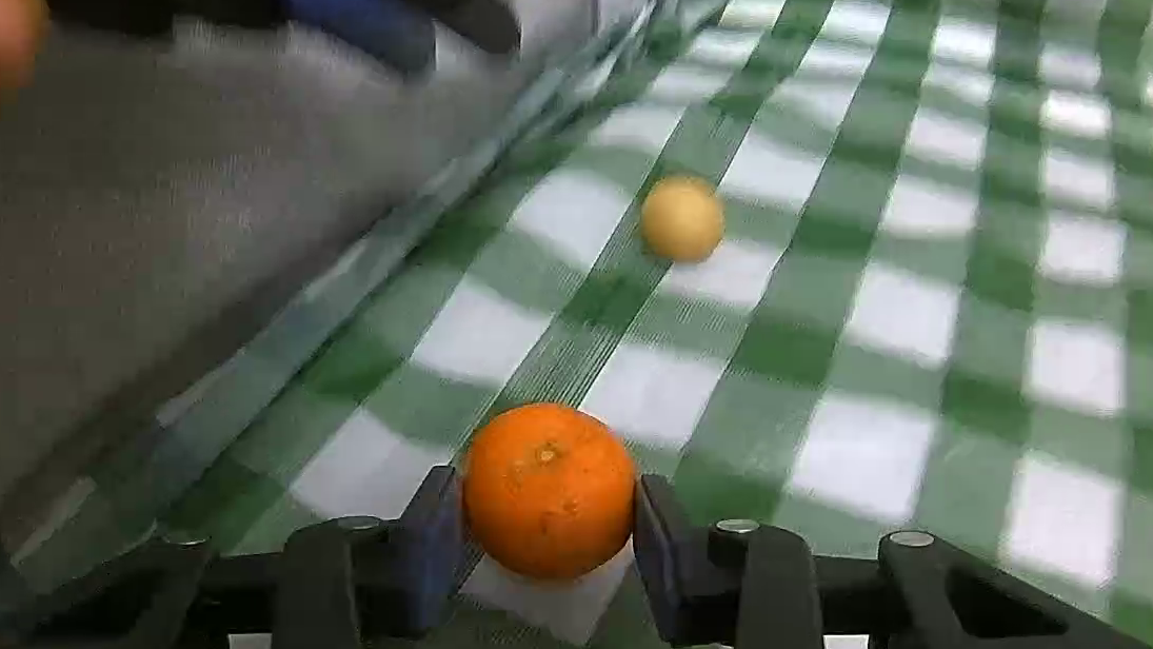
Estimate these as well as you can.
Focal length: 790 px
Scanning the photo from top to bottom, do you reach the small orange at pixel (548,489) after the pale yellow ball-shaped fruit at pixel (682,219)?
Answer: yes
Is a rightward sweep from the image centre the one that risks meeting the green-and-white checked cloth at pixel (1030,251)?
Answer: yes
